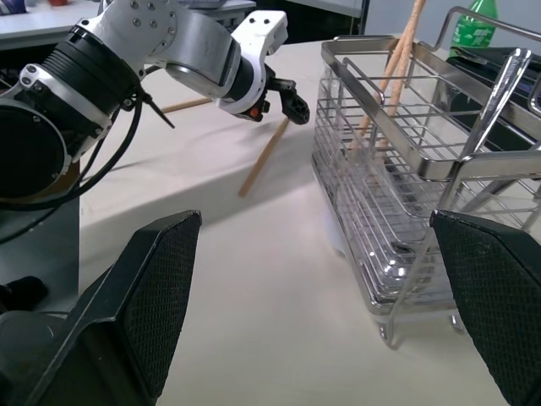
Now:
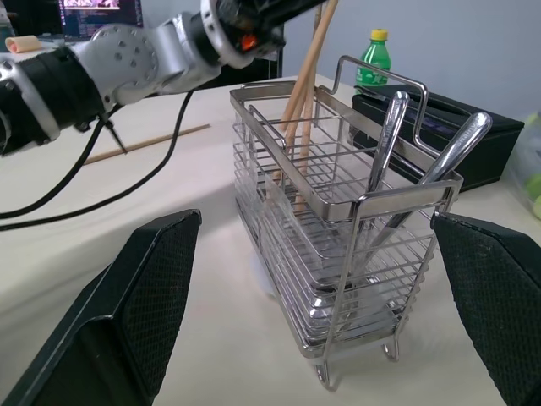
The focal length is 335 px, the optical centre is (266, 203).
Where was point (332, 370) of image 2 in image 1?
[396, 330]
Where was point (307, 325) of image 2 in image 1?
[379, 282]
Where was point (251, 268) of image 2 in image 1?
[322, 225]
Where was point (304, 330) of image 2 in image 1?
[375, 287]
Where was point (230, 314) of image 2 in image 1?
[300, 264]
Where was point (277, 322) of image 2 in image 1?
[345, 278]
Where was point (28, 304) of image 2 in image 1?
[123, 231]
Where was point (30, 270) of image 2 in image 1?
[124, 202]
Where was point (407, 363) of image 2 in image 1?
hidden
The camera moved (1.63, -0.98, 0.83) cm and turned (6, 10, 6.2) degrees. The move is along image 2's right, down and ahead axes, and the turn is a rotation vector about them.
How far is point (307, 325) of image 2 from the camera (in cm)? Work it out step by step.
In image 1: (379, 282)
Lens distortion: small
Corrected for the turn = (379, 282) rotated by (-6, -10, -6.2) degrees = (329, 306)
Disparity in x = 329 - 307 = 22 px
Pixels from centre = 329 - 266 = 63 px
Depth = (focal length * move right - pixels from centre * move ahead) / disparity = (335 * 1.63 - 63 * 0.83) / 22 = (546.05 - 52.29) / 22 = 493.76 / 22 = 22.4 cm
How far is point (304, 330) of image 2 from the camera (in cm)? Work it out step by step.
In image 1: (375, 287)
Lens distortion: small
Corrected for the turn = (375, 287) rotated by (-6, -10, -6.2) degrees = (326, 312)
Disparity in x = 326 - 304 = 22 px
Pixels from centre = 326 - 266 = 60 px
Depth = (focal length * move right - pixels from centre * move ahead) / disparity = (335 * 1.63 - 60 * 0.83) / 22 = (546.05 - 49.8) / 22 = 496.25 / 22 = 22.6 cm
